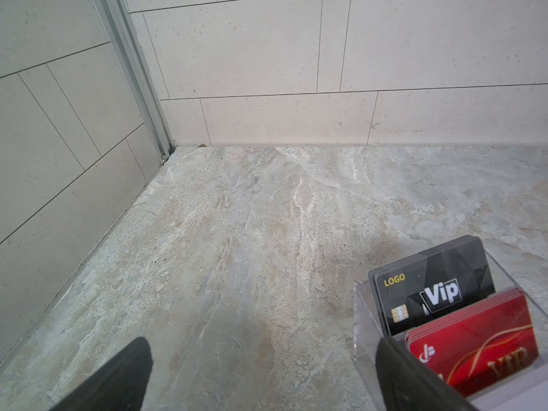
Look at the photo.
Question: In the camera image, if the gripper moves a little to the right, is it moving away from or toward the black Vip card @ x=432, y=283?
Answer: toward

Question: Would the horizontal pixel coordinate of the centre be smaller than that of the red credit card @ x=476, y=344?
Answer: yes

Question: Which way should the camera pan to bring the red credit card @ x=476, y=344 to the middle of the frame: left or right?
Answer: right

